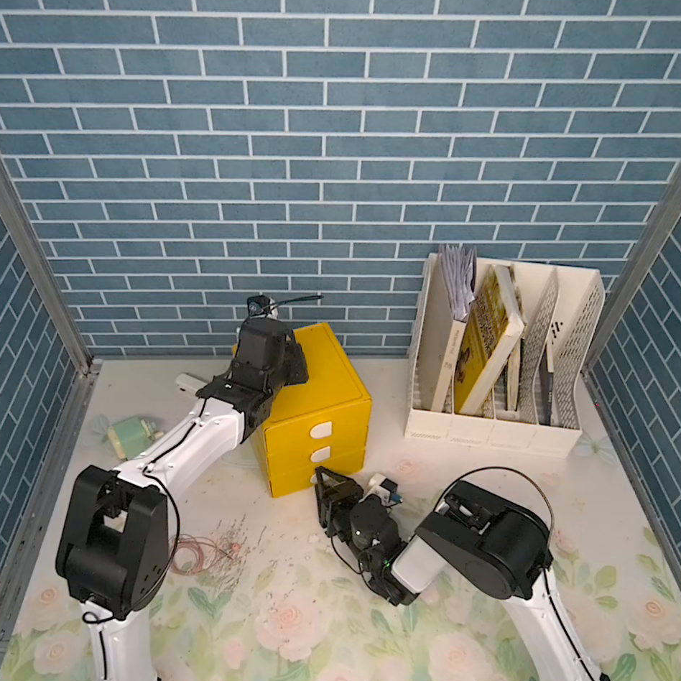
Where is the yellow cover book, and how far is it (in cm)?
(493, 325), 97.9 cm
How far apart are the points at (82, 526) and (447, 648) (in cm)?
60.9
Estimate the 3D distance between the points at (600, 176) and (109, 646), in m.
1.051
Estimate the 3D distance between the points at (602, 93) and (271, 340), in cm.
66.5
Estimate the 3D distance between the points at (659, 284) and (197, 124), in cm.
90.5
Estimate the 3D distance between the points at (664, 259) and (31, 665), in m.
1.313
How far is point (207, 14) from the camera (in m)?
0.754
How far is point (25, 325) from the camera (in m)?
1.041
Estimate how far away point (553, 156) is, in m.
0.916
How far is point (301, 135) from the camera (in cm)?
88.2
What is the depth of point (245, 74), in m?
0.812
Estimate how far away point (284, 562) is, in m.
0.923
